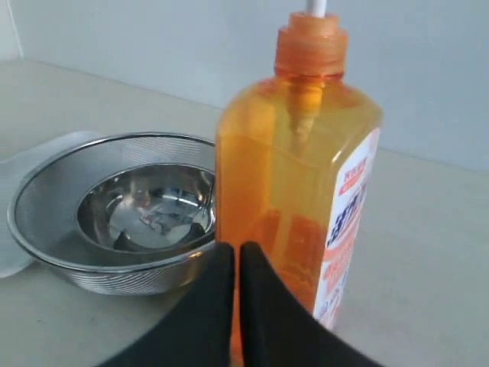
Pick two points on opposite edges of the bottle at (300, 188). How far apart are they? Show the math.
True size ≈ 9.5 cm
Opposite edges: (216, 168), (362, 203)
Size in pixels = √((362 − 216)² + (203 − 168)²) = 150 px
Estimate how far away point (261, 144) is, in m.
0.20
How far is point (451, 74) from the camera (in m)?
0.49
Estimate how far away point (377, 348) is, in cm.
30.4
